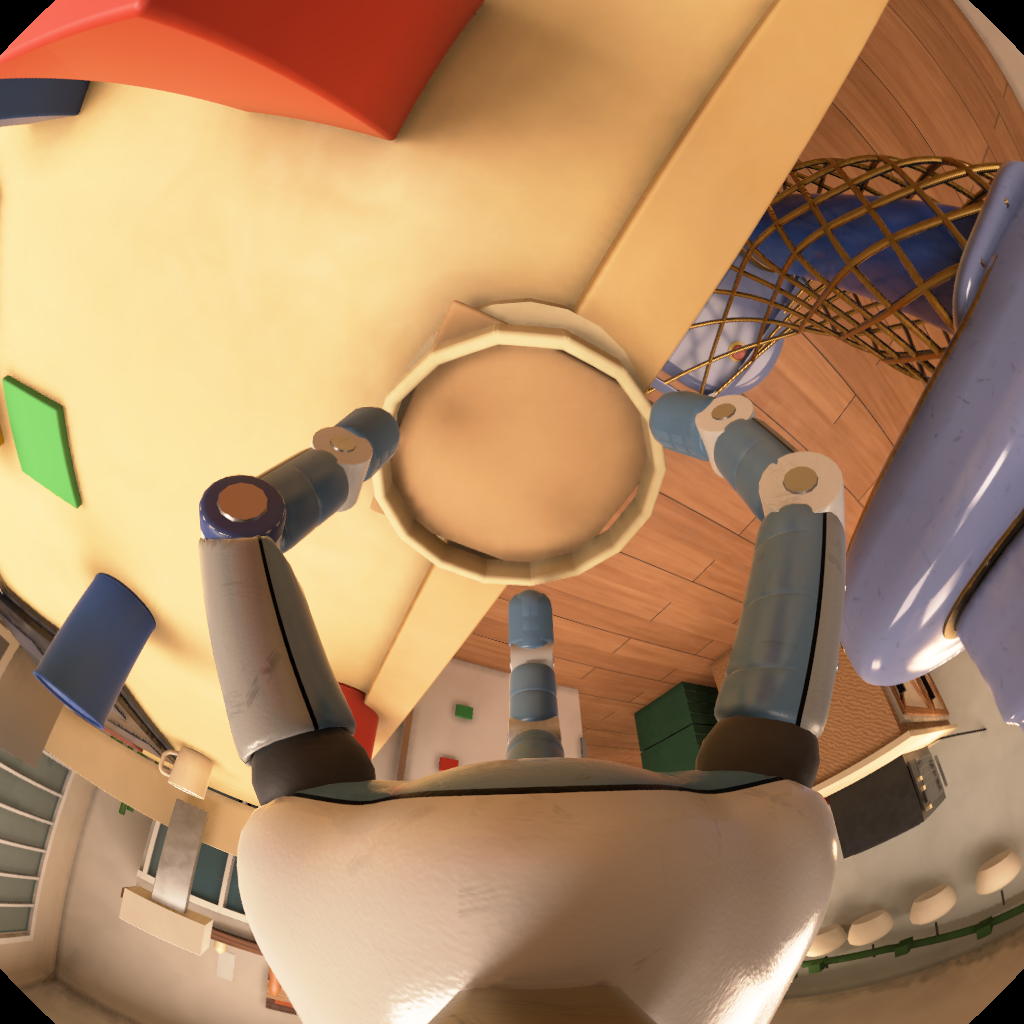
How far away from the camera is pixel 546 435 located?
0.16 m

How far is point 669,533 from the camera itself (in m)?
1.41

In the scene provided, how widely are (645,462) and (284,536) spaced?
0.14 m

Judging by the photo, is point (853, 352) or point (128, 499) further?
point (853, 352)

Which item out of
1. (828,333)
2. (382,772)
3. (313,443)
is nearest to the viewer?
(313,443)

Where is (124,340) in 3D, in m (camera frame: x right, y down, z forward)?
(-0.198, -0.088, 0.132)

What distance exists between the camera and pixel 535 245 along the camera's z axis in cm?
12.5

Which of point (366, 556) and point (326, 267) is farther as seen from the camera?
point (366, 556)

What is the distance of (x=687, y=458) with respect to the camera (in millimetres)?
1223

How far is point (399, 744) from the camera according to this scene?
1.46 metres

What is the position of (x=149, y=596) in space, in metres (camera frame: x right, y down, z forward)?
(-0.315, 0.073, 0.257)

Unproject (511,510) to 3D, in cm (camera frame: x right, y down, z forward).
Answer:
(0.0, -0.1, 18.0)

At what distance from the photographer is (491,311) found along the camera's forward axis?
132mm

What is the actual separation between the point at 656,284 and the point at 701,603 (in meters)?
1.79

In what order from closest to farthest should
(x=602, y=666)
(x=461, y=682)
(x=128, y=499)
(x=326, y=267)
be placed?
(x=326, y=267) → (x=128, y=499) → (x=461, y=682) → (x=602, y=666)

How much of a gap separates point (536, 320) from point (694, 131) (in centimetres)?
9.3

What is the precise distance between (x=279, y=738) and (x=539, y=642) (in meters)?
0.12

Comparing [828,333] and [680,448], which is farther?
[828,333]

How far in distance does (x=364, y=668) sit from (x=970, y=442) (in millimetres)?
443

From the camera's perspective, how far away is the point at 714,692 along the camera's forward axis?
7.018ft

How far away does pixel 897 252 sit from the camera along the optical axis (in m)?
0.19

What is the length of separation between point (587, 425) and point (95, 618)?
1.323 feet

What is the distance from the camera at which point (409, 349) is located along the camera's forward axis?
0.15 m
